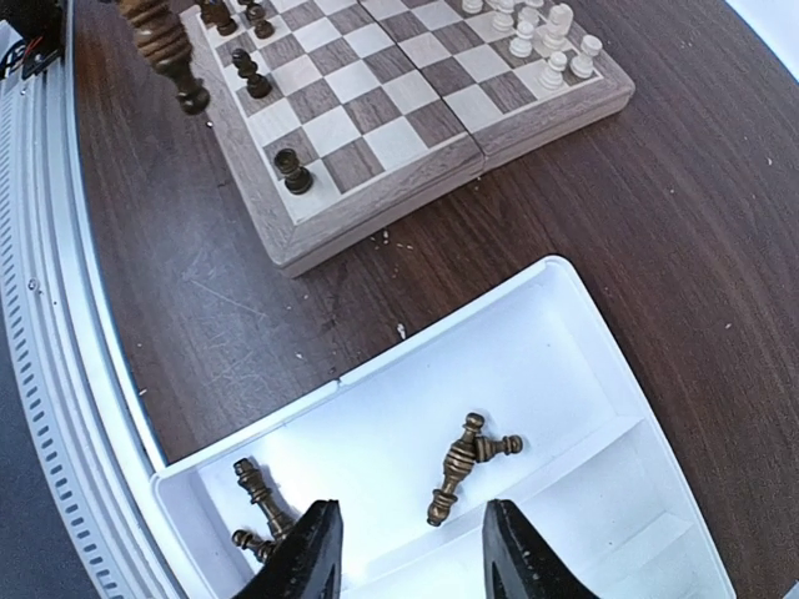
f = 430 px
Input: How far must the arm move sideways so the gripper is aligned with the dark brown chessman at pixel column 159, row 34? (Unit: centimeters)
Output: Left by 7.4 cm
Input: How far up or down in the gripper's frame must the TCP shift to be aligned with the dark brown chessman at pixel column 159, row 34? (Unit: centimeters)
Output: Up by 12.0 cm
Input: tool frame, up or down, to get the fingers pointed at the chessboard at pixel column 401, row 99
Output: Up
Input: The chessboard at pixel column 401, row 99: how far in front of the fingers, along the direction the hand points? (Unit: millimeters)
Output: 225 mm
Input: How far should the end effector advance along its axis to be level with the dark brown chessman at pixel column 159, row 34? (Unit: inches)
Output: 2.1 in
